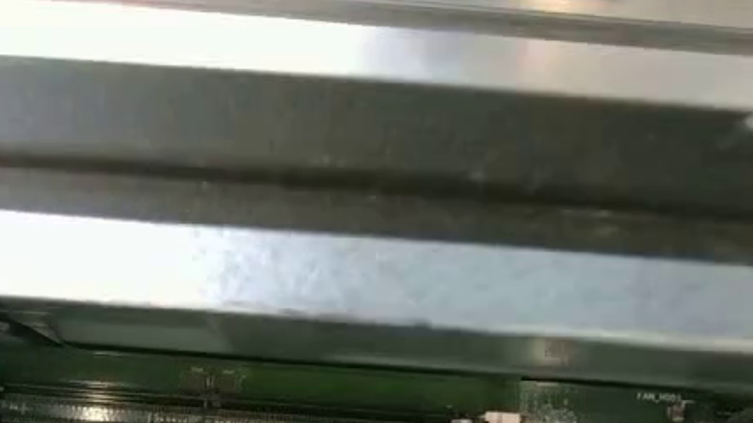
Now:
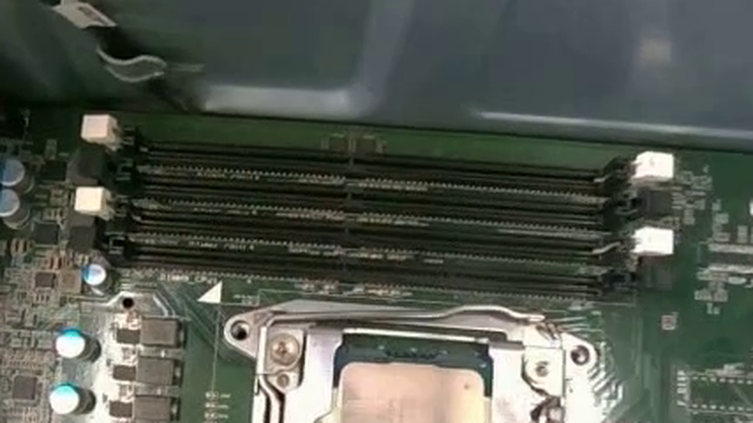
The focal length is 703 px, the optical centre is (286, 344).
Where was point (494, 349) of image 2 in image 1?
out of view
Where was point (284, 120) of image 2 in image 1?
[144, 351]
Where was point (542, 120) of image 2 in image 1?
[398, 361]
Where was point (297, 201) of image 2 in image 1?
out of view
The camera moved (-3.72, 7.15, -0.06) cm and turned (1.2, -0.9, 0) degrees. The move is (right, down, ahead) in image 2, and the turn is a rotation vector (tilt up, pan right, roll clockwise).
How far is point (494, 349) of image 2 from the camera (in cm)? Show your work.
Match in image 1: out of view, so can't triangulate
Depth by eye ≈ 18.7 cm
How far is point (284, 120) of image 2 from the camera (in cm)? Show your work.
Match in image 1: (144, 351)
Lens distortion: small
Corrected for the turn = (144, 351) rotated by (-1.2, 0.9, 0) degrees = (155, 366)
Disparity in y = 366 − 120 = 246 px
Pixels from centre = 366 − 344 = 22 px
Depth = (focal length × move down − pixels from centre × move ahead) / disparity = (703 × 7.15 − 22 × (-0.06)) / 246 = (5026.45 − (-1.32)) / 246 = 5027.77 / 246 = 20.4 cm
